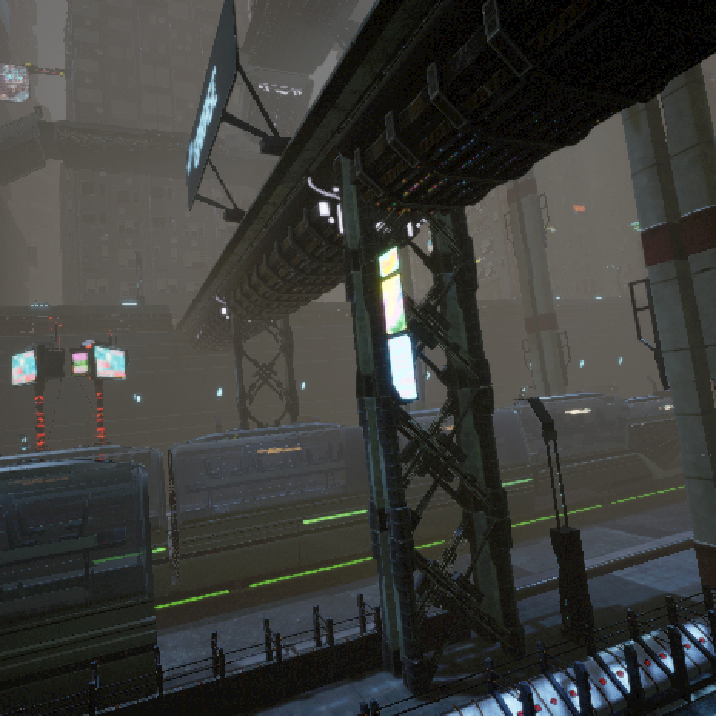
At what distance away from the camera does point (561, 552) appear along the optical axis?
12.3 metres

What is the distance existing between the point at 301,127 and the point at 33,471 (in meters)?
9.78

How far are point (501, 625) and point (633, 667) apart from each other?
109 inches

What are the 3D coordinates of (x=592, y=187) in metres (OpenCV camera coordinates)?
(37.27, -27.70, 82.26)

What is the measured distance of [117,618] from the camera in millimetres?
10241

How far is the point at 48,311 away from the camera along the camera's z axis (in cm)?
3154

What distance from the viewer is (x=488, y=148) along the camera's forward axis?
8597 mm

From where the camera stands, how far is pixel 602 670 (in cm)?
996

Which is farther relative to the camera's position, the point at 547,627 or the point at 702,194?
the point at 702,194

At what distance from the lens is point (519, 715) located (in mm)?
8872

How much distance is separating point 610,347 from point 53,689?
55.3 m

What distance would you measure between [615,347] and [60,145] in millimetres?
54504

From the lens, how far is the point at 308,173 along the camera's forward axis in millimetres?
12435

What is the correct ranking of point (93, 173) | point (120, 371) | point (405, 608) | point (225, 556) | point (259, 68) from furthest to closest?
point (93, 173)
point (259, 68)
point (120, 371)
point (225, 556)
point (405, 608)

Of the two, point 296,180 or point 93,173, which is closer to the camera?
point 296,180

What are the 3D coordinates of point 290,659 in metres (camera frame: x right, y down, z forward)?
(-1.48, 6.40, 10.64)

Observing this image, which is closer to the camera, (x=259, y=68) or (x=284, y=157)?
(x=284, y=157)

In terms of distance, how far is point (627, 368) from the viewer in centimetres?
5500

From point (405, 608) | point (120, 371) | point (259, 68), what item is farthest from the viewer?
point (259, 68)

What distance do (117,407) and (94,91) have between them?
102 ft

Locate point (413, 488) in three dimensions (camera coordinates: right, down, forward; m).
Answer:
(2.26, 5.51, 21.44)

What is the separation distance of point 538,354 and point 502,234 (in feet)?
110

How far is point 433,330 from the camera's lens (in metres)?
11.5
